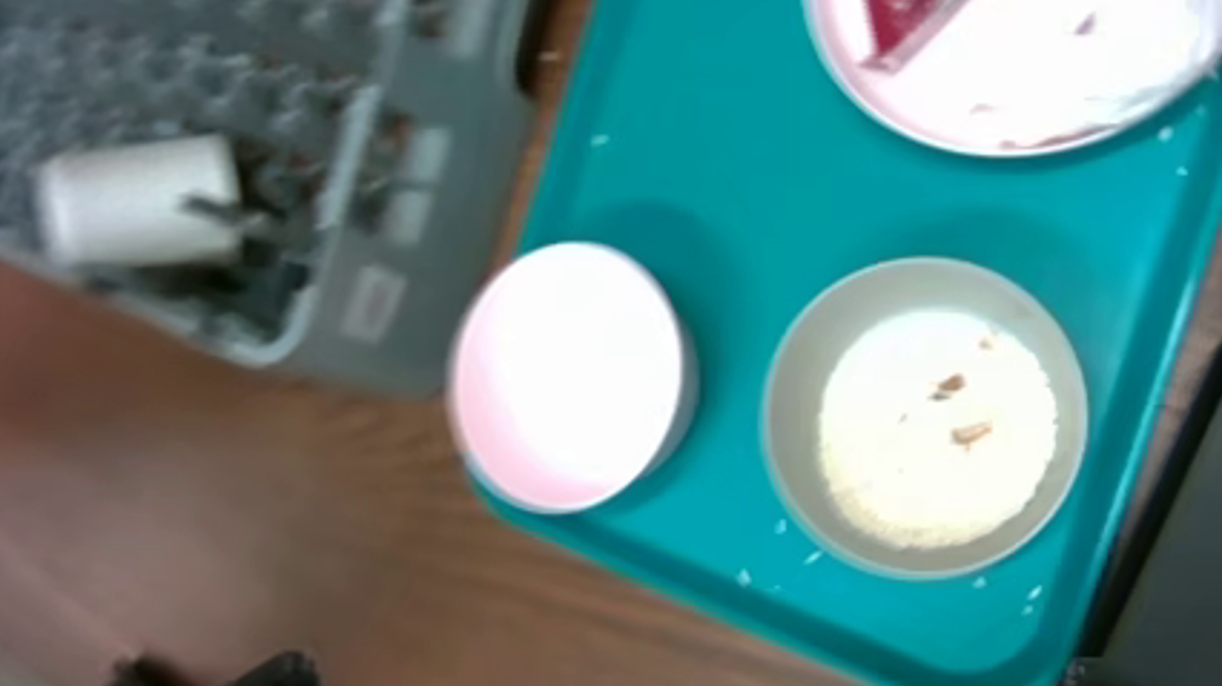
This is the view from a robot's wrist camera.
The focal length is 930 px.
Q: Which is nearer in depth, the bowl at pixel 907,285 or the white cup?
A: The bowl
Q: Find the real distance, not the image one, between the bowl at pixel 907,285 and the white cup at pixel 116,222.
A: Roughly 40.7 cm
Q: I'm wondering whether the white cup is less wide than 3.6 cm.
A: No
Q: Width across the bowl at pixel 907,285, please.
A: Roughly 12.2 cm
